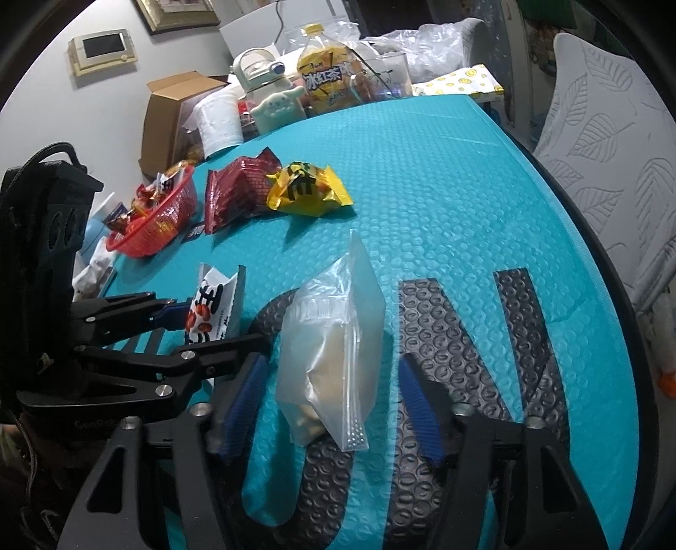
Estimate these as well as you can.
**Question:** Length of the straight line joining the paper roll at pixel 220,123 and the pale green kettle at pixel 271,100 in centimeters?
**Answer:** Roughly 11.6 cm.

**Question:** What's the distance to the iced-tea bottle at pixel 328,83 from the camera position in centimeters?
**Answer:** Roughly 33.1 cm.

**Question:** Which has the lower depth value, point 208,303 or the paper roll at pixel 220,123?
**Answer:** Point 208,303.

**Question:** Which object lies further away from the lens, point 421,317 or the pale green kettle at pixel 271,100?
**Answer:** The pale green kettle at pixel 271,100.

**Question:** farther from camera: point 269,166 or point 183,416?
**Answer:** Point 269,166.

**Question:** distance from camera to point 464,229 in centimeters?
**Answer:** Roughly 16.5 cm.

